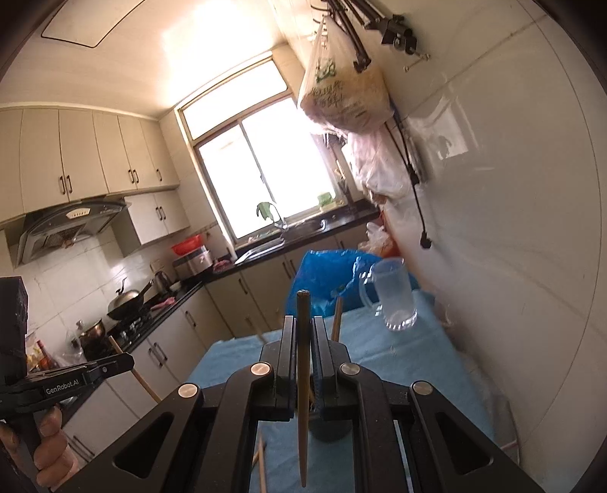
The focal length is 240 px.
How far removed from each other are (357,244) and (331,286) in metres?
0.68

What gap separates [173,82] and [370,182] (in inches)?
83.63

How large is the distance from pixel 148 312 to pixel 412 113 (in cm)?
181.6

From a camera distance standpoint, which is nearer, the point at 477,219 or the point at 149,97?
the point at 477,219

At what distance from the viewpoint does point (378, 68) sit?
0.43 m

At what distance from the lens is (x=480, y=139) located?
0.24 metres

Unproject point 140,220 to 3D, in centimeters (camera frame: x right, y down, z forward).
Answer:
(-131.9, -23.7, 155.4)

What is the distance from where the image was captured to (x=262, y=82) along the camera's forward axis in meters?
1.89

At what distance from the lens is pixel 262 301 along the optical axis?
173.1 cm

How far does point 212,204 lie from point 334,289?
1724mm

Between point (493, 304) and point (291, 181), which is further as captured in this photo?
point (291, 181)

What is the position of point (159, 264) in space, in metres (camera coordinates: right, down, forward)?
(-1.402, 0.151, 1.969)

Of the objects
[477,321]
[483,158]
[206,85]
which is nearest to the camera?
[483,158]

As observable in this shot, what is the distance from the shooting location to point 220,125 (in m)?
2.03

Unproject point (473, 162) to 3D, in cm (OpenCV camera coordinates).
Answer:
(27.7, -14.2, 29.0)

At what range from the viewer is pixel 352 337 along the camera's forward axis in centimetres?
53.1

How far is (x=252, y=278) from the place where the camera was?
5.544 ft

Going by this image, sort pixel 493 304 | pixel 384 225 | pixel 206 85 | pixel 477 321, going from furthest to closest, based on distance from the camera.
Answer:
pixel 206 85 → pixel 384 225 → pixel 477 321 → pixel 493 304

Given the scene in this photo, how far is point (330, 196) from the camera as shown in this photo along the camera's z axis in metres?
2.08

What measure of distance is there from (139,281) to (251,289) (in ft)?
3.44

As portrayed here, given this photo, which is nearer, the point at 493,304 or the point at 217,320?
the point at 493,304

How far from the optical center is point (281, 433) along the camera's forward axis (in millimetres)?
318

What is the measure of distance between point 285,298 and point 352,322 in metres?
1.15
